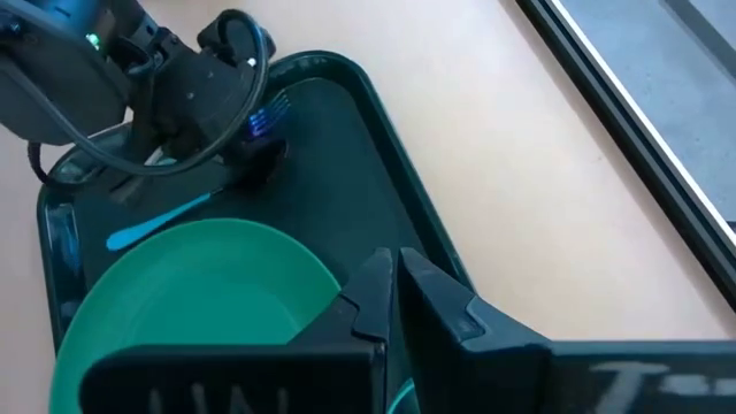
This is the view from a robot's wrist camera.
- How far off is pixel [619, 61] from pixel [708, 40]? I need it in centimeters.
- ~33.2 centimetres
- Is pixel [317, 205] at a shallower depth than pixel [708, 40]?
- yes
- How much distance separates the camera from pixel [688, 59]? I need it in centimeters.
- ~133.3 centimetres
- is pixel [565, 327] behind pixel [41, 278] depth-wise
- no
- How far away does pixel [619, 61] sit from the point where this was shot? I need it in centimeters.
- ~135.0 centimetres
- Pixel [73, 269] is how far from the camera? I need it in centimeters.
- ~36.4 centimetres
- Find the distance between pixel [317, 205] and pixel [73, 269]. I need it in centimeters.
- ~24.9 centimetres
